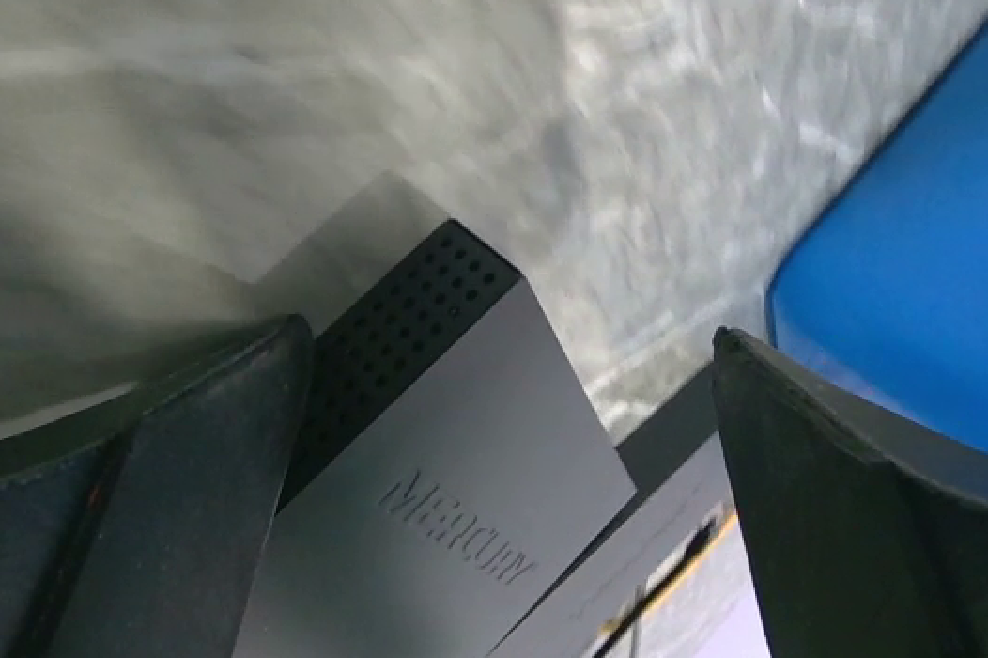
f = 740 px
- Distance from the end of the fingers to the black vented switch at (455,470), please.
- The fingertips are 4.0 cm from the black vented switch at (455,470).
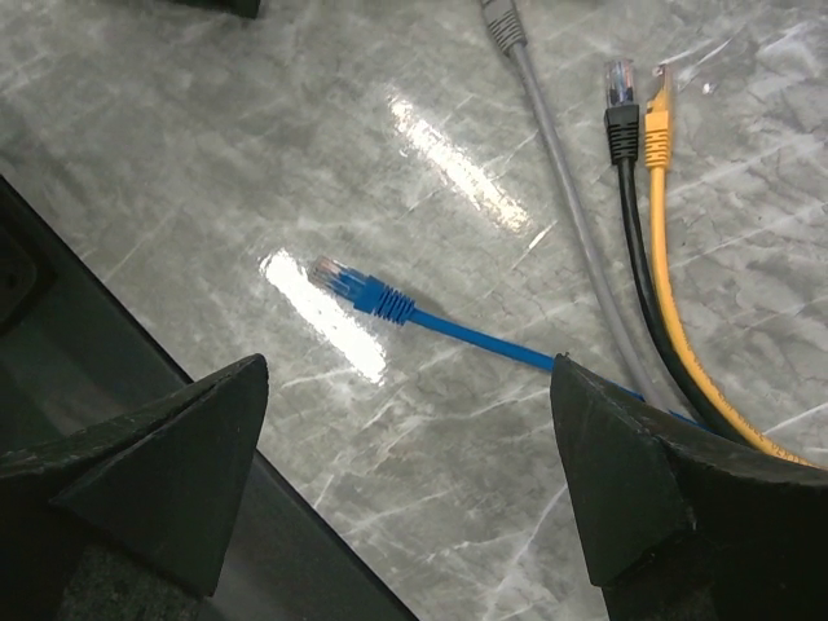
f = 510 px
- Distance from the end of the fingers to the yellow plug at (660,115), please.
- The fingertips are 15.0 cm from the yellow plug at (660,115).
